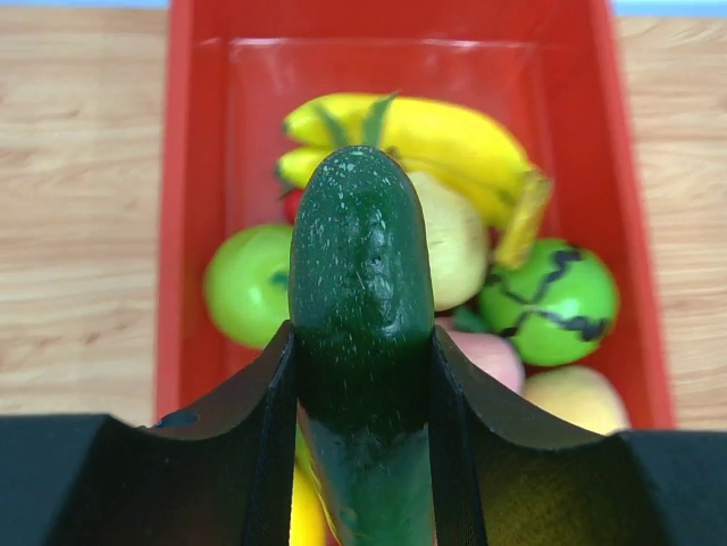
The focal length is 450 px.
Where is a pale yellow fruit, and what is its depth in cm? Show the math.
Pixel: (574, 393)
Opposite edges: (534, 376), (627, 416)
Span in the image = √((627 − 534)² + (416 − 376)²) = 101 px
True span ≈ 5.8 cm
Depth = focal length × true span / span in the image = 450 × 5.8 / 101 = 25.8 cm
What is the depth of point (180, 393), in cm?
23.6
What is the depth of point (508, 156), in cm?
28.5
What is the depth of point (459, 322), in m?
0.271
